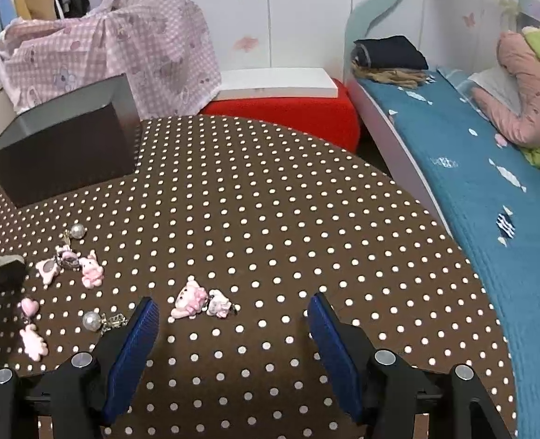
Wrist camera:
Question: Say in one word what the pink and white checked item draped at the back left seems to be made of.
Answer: fabric

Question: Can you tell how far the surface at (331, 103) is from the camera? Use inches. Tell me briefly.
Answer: The surface at (331, 103) sits about 45 inches away.

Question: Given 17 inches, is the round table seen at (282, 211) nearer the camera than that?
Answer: Yes

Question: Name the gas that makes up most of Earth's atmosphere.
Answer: nitrogen

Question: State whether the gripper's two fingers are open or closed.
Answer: open

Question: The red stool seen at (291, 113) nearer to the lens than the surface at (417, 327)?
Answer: No

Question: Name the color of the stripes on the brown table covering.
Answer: The brown table covering has pale dots, not stripes.

